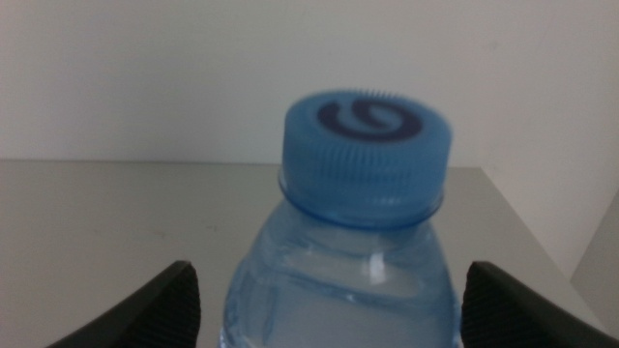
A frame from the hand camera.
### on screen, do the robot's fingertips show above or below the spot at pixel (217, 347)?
above

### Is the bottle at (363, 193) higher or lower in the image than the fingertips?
higher

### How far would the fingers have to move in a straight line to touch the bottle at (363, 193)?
21.4 cm

